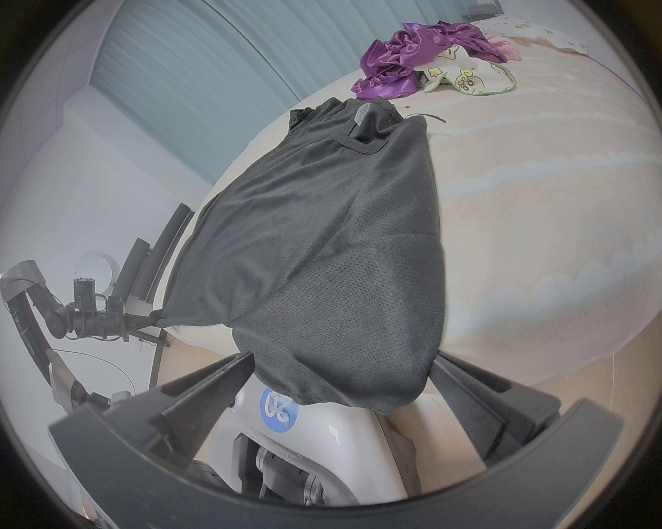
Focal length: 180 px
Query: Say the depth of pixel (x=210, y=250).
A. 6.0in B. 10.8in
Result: B
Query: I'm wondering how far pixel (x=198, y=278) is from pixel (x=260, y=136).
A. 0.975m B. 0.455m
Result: A
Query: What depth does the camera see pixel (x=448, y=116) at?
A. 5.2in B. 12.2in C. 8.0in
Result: A
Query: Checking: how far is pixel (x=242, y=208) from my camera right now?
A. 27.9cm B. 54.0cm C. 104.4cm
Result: A
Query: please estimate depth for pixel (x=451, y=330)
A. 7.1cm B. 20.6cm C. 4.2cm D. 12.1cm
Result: A
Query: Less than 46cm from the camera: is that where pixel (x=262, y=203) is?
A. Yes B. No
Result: A
